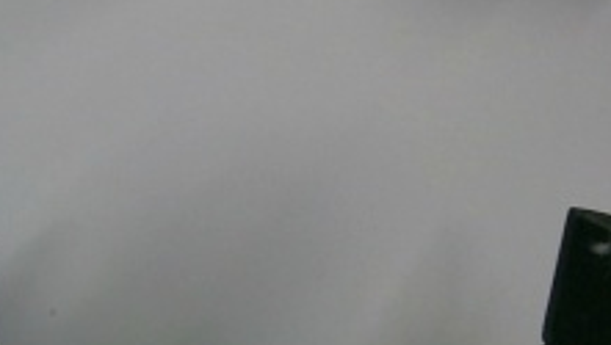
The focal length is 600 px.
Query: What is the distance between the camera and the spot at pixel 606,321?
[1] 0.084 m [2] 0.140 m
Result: 1
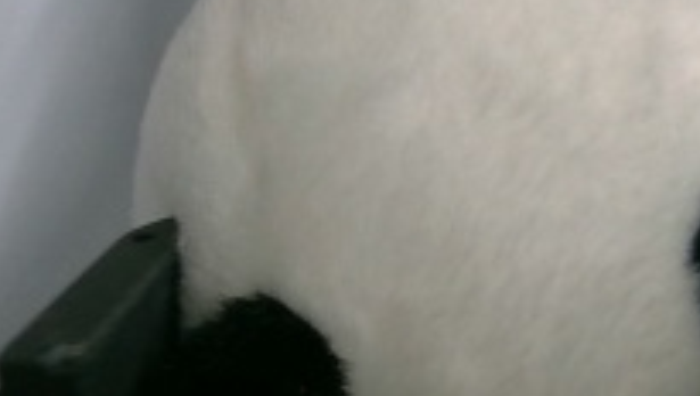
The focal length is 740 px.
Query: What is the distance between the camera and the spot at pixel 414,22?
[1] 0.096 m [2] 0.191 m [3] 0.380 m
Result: 1
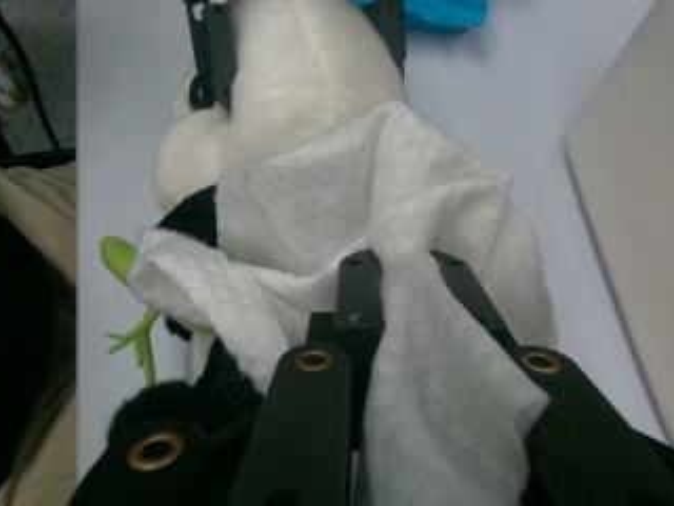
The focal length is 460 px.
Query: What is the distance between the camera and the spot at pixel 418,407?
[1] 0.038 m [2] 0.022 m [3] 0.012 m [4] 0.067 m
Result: 4
